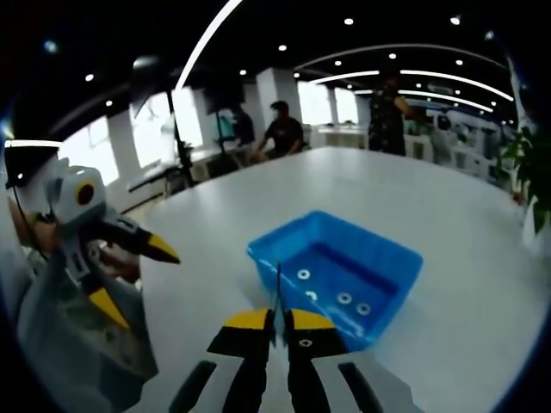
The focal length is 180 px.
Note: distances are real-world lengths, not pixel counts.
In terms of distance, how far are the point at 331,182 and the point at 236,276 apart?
1.312 feet

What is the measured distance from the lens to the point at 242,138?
2186mm

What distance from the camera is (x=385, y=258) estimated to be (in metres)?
0.183

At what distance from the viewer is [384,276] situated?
0.187 m

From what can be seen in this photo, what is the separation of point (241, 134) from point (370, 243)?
7.651 feet

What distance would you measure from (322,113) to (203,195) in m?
5.385

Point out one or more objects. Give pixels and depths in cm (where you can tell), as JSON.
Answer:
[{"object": "tweezers", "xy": [277, 293]}, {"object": "container", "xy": [383, 259], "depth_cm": 18.6}]

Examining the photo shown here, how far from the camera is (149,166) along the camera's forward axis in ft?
10.558

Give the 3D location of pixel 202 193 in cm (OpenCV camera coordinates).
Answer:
(-27.2, -9.8, 61.9)

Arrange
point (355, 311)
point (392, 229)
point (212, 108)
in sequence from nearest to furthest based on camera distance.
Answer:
point (355, 311) → point (392, 229) → point (212, 108)

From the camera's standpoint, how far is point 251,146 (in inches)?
90.29

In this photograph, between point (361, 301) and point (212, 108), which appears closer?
point (361, 301)

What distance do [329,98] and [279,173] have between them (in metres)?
5.584

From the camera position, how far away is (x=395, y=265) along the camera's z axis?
172 millimetres

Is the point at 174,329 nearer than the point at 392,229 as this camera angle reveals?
Yes

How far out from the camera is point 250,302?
202 millimetres

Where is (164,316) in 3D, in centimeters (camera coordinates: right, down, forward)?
(-15.2, 12.8, 18.4)

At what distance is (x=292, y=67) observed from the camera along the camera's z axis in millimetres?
3175
